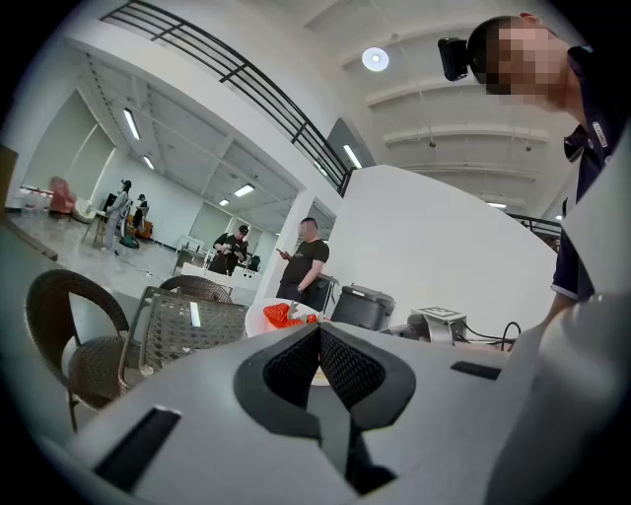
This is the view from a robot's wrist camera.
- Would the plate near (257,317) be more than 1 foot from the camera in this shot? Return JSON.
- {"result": false}
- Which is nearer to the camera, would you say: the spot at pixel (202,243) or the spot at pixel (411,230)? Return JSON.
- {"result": "spot at pixel (411,230)"}
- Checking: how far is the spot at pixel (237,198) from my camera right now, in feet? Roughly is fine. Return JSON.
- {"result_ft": 14}
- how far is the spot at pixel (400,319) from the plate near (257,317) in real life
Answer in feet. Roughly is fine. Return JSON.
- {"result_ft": 7}
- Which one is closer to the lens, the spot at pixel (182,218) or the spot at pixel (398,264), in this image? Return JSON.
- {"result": "spot at pixel (398,264)"}
